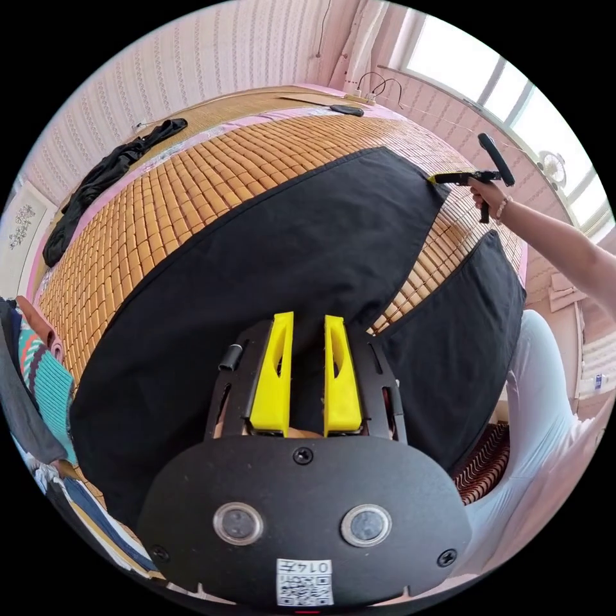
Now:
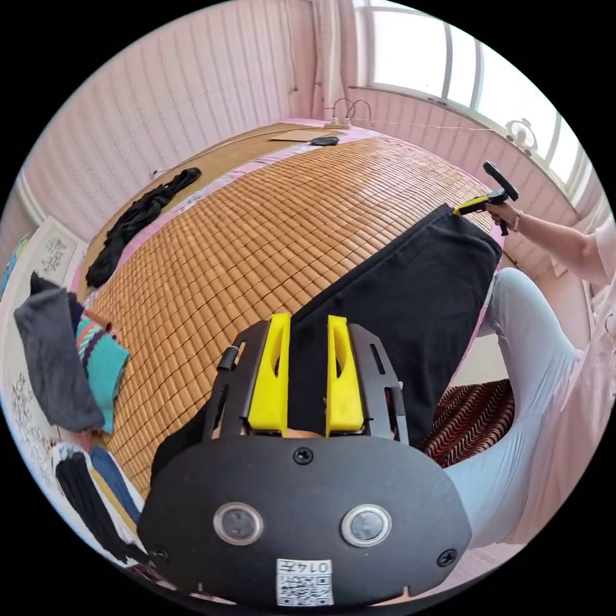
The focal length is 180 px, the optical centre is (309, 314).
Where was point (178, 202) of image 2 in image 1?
[150, 157]
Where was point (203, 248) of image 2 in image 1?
[164, 224]
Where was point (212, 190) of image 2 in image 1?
[193, 143]
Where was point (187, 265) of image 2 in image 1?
[135, 253]
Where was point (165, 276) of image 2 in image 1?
[109, 266]
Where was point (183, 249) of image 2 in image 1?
[136, 226]
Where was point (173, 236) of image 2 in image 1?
[129, 204]
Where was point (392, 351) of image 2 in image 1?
[429, 424]
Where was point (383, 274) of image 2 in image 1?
[433, 312]
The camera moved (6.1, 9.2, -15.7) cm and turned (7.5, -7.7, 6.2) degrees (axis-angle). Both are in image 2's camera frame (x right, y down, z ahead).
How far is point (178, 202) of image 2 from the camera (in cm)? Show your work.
Match in image 1: (150, 157)
Lens distortion: too large to triangulate
Depth ≈ 63.0 cm
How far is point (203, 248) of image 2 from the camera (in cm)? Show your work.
Match in image 1: (164, 224)
Lens distortion: too large to triangulate
Depth ≈ 45.1 cm
